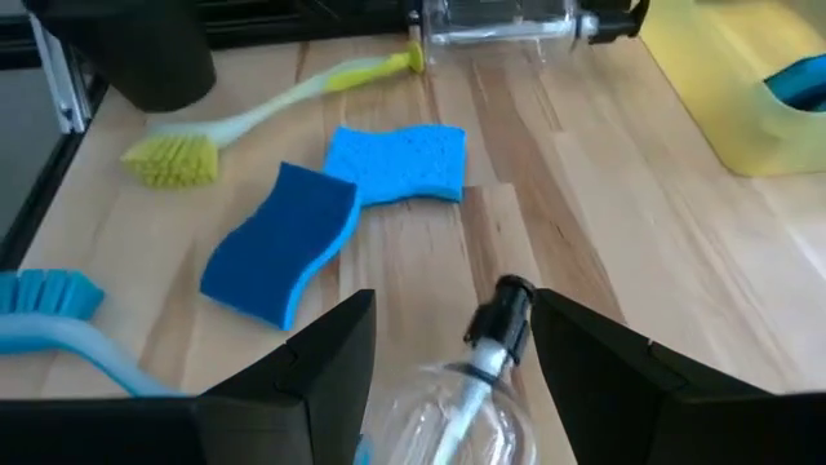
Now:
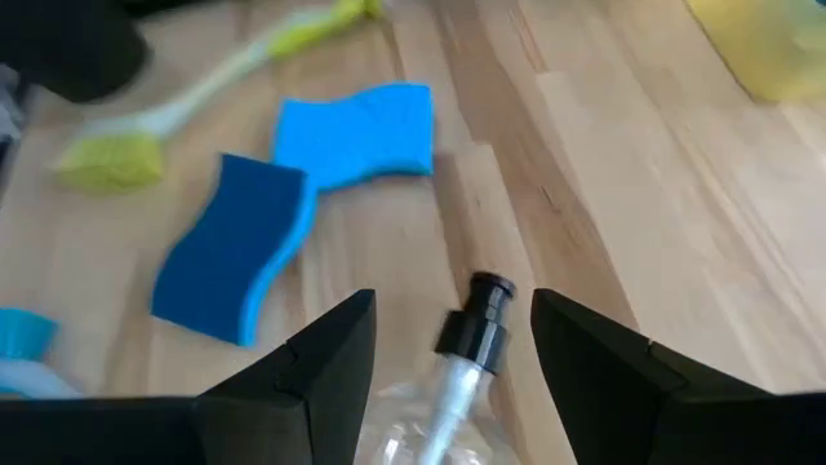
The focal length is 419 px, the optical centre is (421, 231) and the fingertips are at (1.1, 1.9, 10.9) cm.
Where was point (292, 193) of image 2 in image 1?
[342, 201]
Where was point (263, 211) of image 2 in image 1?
[315, 213]
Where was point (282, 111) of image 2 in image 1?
[333, 136]
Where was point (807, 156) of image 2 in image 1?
[774, 221]
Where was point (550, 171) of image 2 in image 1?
[562, 211]
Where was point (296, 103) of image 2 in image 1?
[347, 131]
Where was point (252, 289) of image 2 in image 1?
[297, 280]
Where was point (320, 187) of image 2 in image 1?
[362, 202]
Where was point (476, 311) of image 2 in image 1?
[504, 304]
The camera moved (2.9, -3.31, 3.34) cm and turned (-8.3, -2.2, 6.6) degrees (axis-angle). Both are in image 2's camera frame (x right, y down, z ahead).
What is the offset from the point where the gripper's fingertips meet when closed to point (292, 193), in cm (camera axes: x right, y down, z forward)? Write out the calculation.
Match in image 1: (342, 201)
Lens distortion: small
Without the rotation = (342, 201) rotated by (8.3, 2.2, -6.6) degrees = (351, 148)
Disparity in x = 351 − 292 = 59 px
Pixels from centre = 351 − 421 = -70 px
Depth = (focal length × move right − pixels from centre × move ahead) ÷ disparity = (419 × 2.9 − (-70) × 3.34) ÷ 59 = (1215.1 − (-233.8)) ÷ 59 = 1448.9 ÷ 59 = 24.6 cm
Right of the camera = (x − centre x) × depth ÷ focal length = (292 − 421) × 24.6 ÷ 419 = -7.6 cm
Down from the camera = (y − centre y) × depth ÷ focal length = (193 − 231) × 24.6 ÷ 419 = -2.2 cm
Offset = (right, down, depth) − fingertips = (-7.6, -2.2, 24.6) − (1.1, 1.9, 10.9) = (-8.7, -4.1, 13.7) cm
If I closed now, would that point be between the fingertips? no
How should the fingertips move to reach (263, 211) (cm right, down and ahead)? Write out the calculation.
Match in image 1: (315, 213)
Lens distortion: small
Without the rotation = (315, 213) rotated by (8.3, 2.2, -6.6) degrees = (326, 164)
Disparity in x = 326 − 263 = 63 px
Pixels from centre = 326 − 421 = -95 px
Depth = (focal length × move right − pixels from centre × move ahead) ÷ disparity = (419 × 2.9 − (-95) × 3.34) ÷ 63 = (1215.1 − (-317.3)) ÷ 63 = 1532.4 ÷ 63 = 24.3 cm
Right of the camera = (x − centre x) × depth ÷ focal length = (263 − 421) × 24.3 ÷ 419 = -9.2 cm
Down from the camera = (y − centre y) × depth ÷ focal length = (211 − 231) × 24.3 ÷ 419 = -1.2 cm
Offset = (right, down, depth) − fingertips = (-9.2, -1.2, 24.3) − (1.1, 1.9, 10.9) = (-10.3, -3.1, 13.4) cm
If I closed now, would that point be between the fingertips? no
